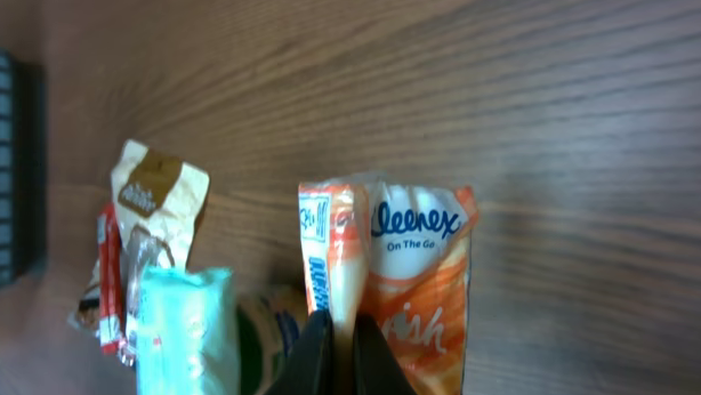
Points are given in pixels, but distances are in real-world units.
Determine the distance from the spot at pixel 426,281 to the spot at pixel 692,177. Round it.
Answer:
Roughly 6 inches.
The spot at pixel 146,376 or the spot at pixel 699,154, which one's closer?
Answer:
The nearer one is the spot at pixel 699,154.
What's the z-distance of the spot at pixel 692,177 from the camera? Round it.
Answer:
6 inches from the camera.
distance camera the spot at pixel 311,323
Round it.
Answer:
The spot at pixel 311,323 sits about 3 inches away.
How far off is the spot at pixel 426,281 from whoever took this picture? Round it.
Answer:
Depth: 4 inches.
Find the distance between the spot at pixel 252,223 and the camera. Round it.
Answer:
Roughly 12 inches.
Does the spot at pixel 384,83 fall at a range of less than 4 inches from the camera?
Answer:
No
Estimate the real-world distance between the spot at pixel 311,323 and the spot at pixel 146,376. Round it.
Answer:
Estimated: 7 inches.
